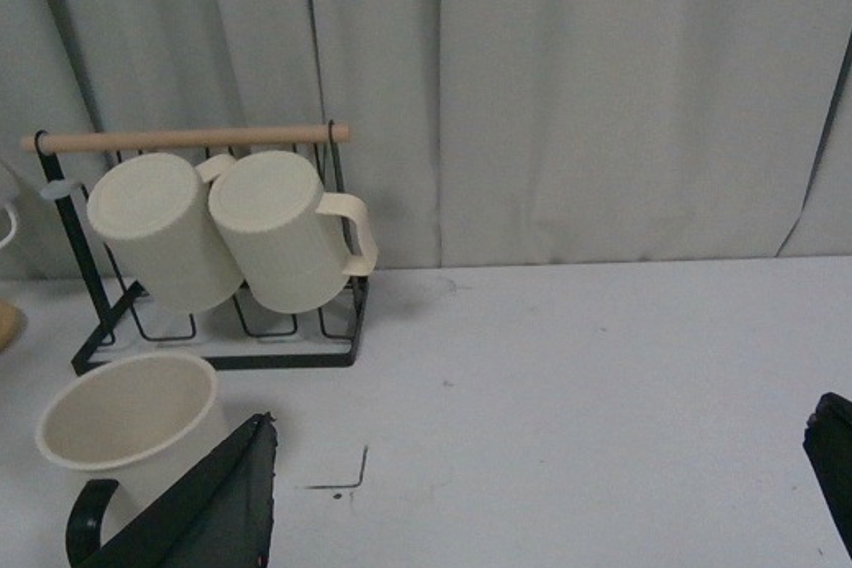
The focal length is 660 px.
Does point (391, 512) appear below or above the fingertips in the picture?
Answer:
below
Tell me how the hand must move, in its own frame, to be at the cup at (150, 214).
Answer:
21 centimetres left, 11 centimetres down, 31 centimetres forward
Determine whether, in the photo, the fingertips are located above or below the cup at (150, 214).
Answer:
below
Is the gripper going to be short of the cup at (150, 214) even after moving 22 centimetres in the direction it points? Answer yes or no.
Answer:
yes
